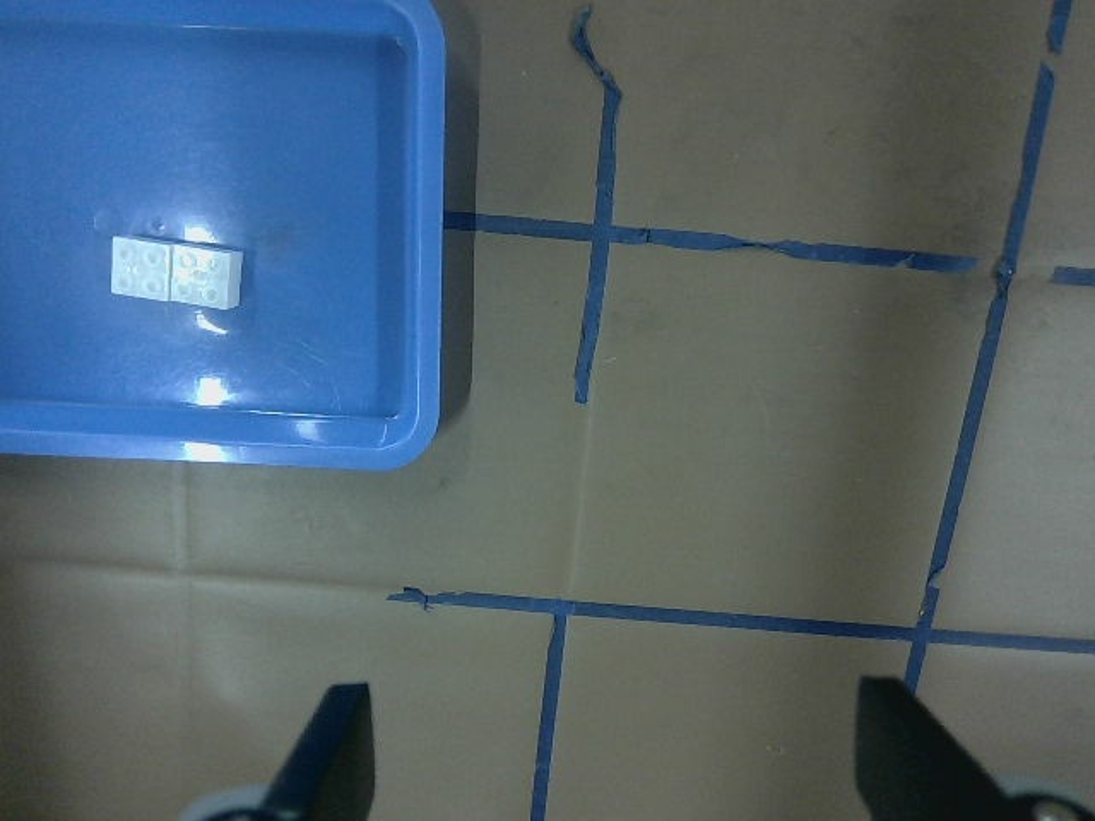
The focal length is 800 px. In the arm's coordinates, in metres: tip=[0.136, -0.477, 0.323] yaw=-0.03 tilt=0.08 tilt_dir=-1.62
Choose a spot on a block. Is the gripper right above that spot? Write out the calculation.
Block: pixel (139, 260)
Going straight down, the gripper lands at: (572, 403)
Error right in the picture ~ -0.242 m
Error up in the picture ~ 0.091 m
Picture right, in the arm's axes = (cos(yaw), sin(yaw)) = (cos(-0.03), sin(-0.03)) = (1.000, -0.030)
Picture up, in the arm's axes = (-sin(yaw), cos(yaw)) = (0.030, 1.000)
Move = error right * picture right + error up * picture up = -0.242 * (1.000, -0.030) + 0.091 * (0.030, 1.000) = (-0.239, 0.098) m
Goal = tip + move = (0.136, -0.477) + (-0.239, 0.098) = (-0.103, -0.379) m
Length of the move = sqrt((-0.239)**2 + 0.098**2) = 0.258 m
Lined up (within 0.02 m)? 0.258 >= 0.02, so no
